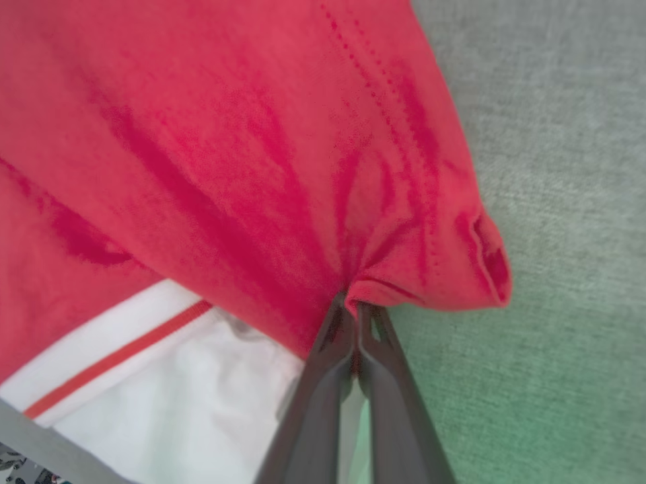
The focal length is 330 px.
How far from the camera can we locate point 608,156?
7.0 cm

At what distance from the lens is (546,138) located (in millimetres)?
73

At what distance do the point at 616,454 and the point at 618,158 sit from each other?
78 millimetres

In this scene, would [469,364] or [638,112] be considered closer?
[638,112]

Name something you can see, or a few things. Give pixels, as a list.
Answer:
- red hem (443,268)

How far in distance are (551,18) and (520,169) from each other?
3.4 centimetres

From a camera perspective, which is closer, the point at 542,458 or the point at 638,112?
the point at 638,112

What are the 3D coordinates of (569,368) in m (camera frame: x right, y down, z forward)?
(0.065, 0.033, 0.081)

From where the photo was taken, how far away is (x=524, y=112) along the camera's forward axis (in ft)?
0.24

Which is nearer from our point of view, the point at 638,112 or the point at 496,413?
the point at 638,112

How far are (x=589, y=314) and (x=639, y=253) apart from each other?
0.061 feet

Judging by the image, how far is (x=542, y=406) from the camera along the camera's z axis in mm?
85

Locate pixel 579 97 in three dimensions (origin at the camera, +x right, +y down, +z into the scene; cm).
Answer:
(5.8, -3.3, 6.9)

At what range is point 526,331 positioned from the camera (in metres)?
0.08

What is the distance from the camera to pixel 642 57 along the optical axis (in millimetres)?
64

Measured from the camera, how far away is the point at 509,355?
0.282 feet

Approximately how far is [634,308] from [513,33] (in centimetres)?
7.3

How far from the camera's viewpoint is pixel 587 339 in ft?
0.26
